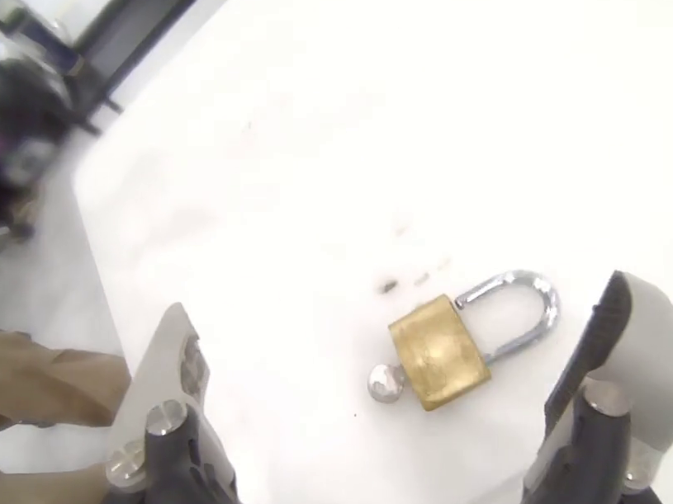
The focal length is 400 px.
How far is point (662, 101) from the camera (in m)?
0.19
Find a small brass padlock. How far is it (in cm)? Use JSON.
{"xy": [437, 350], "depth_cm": 16.7}
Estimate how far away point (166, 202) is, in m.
0.31
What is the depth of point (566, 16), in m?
0.23
